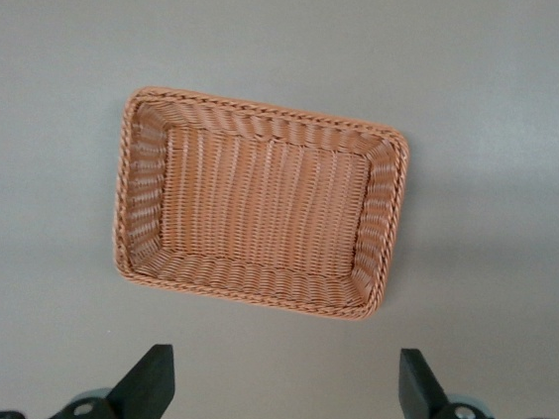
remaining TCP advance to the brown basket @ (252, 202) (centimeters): 37.1
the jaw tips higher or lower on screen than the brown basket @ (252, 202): lower
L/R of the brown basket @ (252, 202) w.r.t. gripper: left
